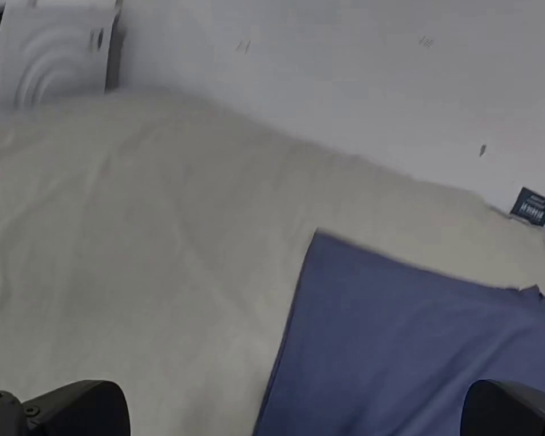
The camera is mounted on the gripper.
**Question:** Is the distance from the camera to pixel x=219, y=7 smaller than the distance from the camera to pixel x=151, y=397?
**Answer:** No.

**Question:** Pixel x=520, y=80 and pixel x=152, y=180: which one is nearer to the camera? Answer in a sentence.
**Answer:** Pretty sure it's pixel x=152, y=180.

**Question:** farther from camera: pixel x=327, y=222 or pixel x=57, y=25? Answer in a sentence.
**Answer:** Pixel x=57, y=25 lies farther out.

